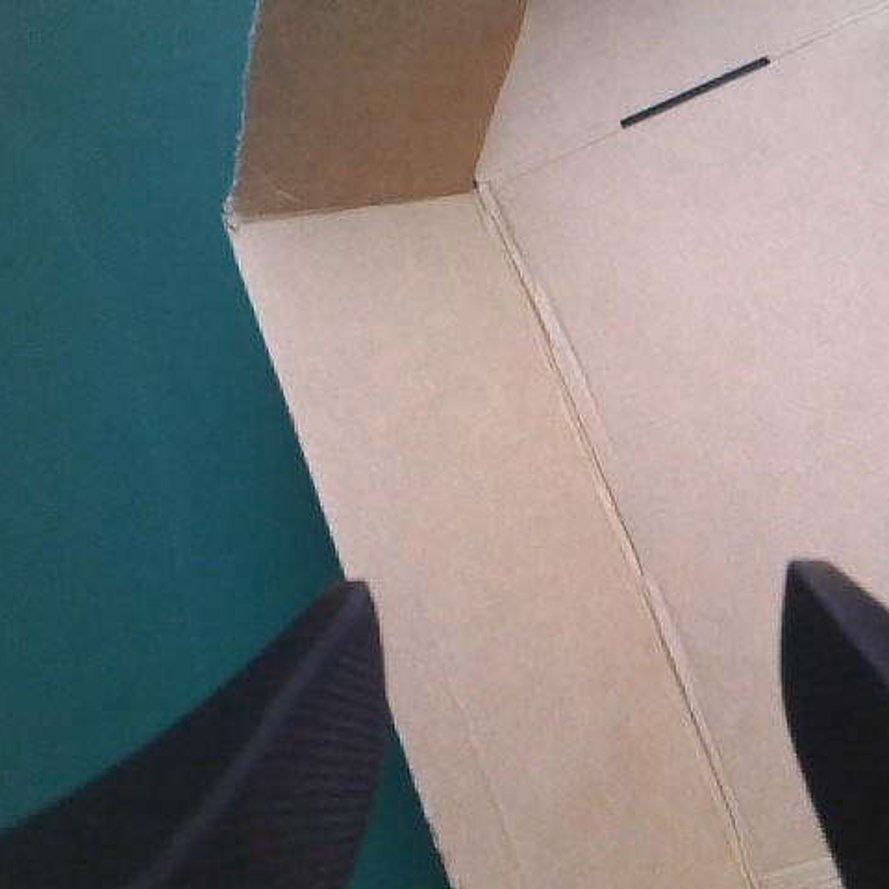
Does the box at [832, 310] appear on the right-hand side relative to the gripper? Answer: Yep
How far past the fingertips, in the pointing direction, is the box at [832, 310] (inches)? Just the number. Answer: 9
